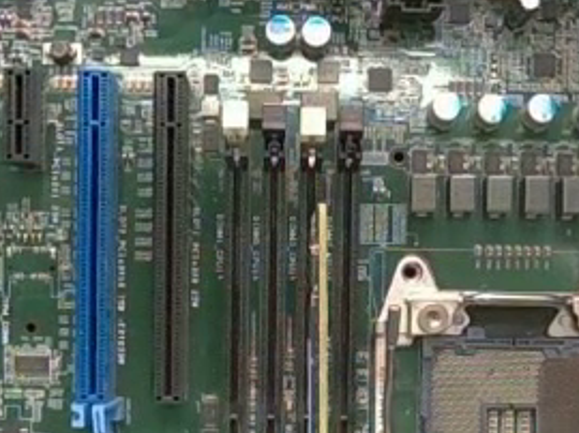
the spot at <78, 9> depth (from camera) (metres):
0.245
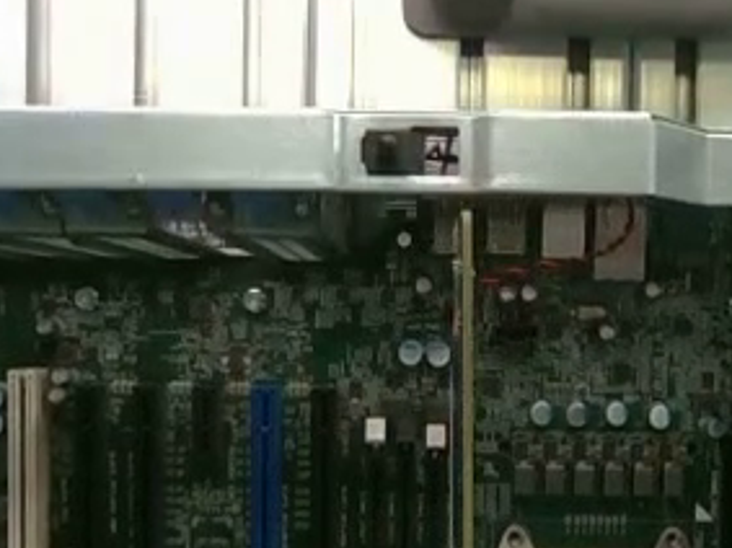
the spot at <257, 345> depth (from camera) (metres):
0.360
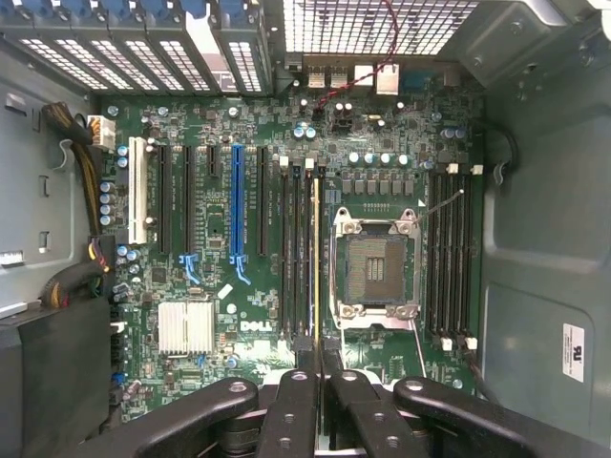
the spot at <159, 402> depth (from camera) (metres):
0.320
